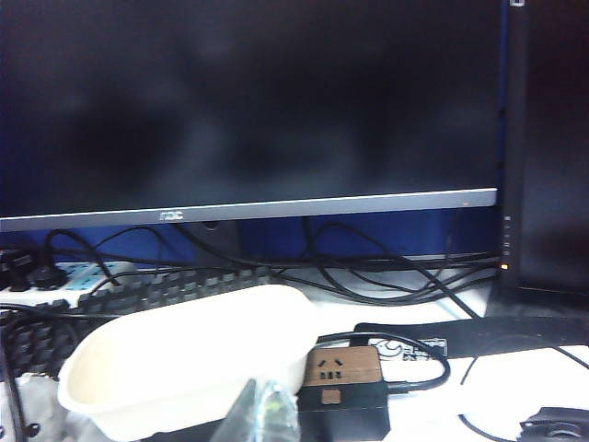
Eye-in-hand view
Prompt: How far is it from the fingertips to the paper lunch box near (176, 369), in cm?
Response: 30.1 cm.

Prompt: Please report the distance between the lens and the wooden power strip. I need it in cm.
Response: 34.0 cm.

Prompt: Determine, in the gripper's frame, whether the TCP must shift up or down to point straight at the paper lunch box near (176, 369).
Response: Down.

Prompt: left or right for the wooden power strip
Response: Right.

